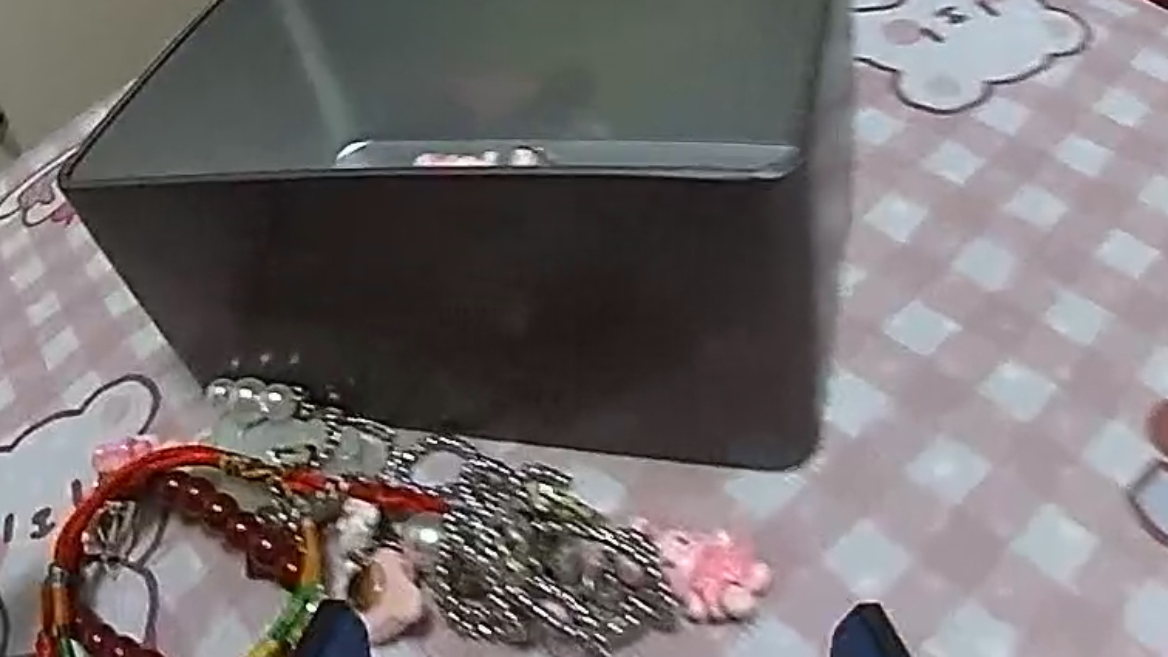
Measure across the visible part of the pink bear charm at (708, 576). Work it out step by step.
Physical size ≈ 1.7 cm
Edge pixels: (668, 576), (770, 576)
Size in pixels = 770 - 668 = 102 px
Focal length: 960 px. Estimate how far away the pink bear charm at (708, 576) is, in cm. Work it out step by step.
Depth = focal length × physical size / size in pixels = 960 × 1.7 / 102 = 16.0 cm
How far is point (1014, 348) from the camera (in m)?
0.176
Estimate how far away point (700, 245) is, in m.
0.133
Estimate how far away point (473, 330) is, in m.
0.162
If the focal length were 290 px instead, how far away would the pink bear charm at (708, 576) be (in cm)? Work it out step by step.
Depth = focal length × physical size / size in pixels = 290 × 1.7 / 102 = 4.8 cm
